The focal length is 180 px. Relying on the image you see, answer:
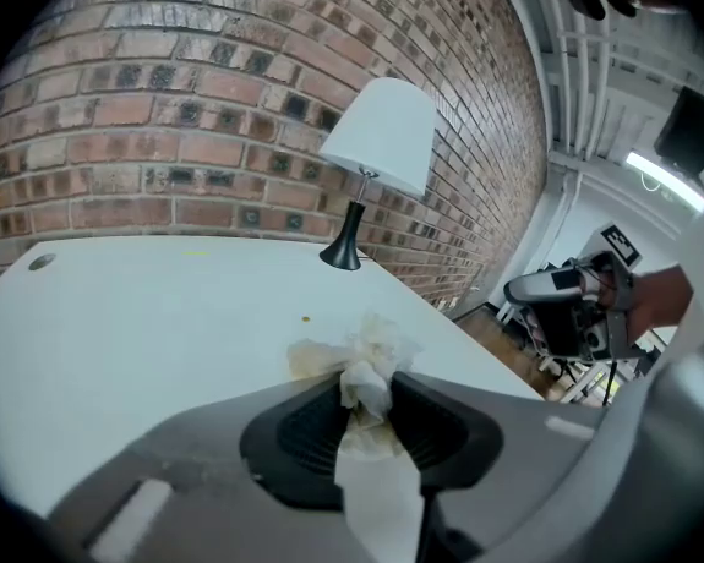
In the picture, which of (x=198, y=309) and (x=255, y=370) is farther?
(x=198, y=309)

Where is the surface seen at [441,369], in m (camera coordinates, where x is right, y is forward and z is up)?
(0.115, 0.213, -0.115)

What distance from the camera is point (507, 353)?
171.3 centimetres

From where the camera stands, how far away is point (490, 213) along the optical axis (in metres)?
1.017

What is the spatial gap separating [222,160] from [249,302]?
28.2 centimetres

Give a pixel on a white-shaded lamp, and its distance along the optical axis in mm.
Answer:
[378, 146], 236 mm

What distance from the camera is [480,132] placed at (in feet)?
1.864

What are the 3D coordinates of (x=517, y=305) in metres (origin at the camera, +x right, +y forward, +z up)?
(0.174, 0.154, -0.026)

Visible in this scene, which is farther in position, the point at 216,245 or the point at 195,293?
the point at 216,245

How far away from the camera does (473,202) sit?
81.8 centimetres

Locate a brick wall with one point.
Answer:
(149, 108)

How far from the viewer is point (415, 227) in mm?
670

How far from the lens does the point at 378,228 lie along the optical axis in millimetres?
576

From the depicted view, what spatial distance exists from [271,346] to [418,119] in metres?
0.389

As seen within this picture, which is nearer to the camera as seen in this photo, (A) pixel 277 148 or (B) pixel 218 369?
(B) pixel 218 369

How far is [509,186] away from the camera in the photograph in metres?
1.007

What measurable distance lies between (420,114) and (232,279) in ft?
1.298

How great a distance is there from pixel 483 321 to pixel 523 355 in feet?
2.382

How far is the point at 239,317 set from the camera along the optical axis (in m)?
0.190
